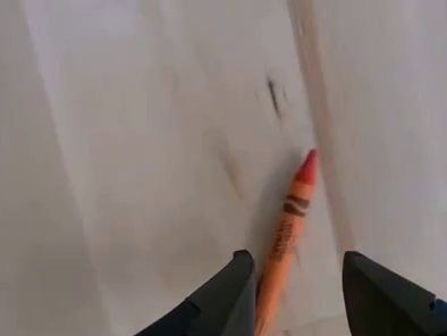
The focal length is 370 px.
- TCP correction for the orange crayon at pixel (287, 232): left 0.005 meters / up 0.001 meters
